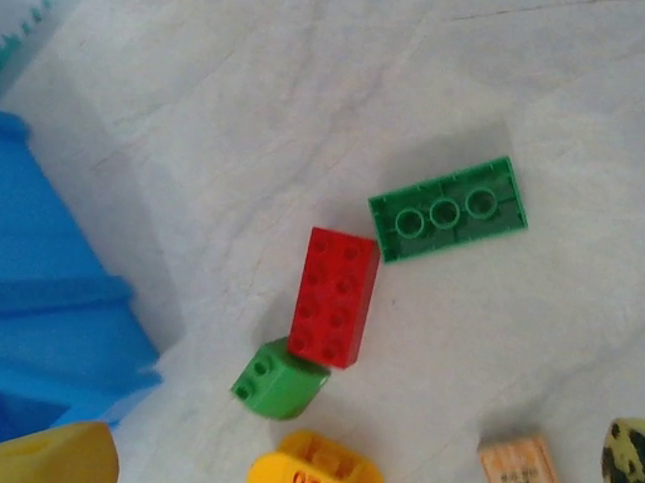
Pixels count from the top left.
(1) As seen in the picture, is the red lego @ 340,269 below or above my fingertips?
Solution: In the picture, the red lego @ 340,269 is above the fingertips.
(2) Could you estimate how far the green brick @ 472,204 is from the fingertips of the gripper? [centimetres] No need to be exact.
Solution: Something like 14 cm.
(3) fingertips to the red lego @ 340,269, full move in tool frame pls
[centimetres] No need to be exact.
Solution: Shift 1 cm to the left, 4 cm down and 14 cm forward.
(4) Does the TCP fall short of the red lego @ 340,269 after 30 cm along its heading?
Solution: no
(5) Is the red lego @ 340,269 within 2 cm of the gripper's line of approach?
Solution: no
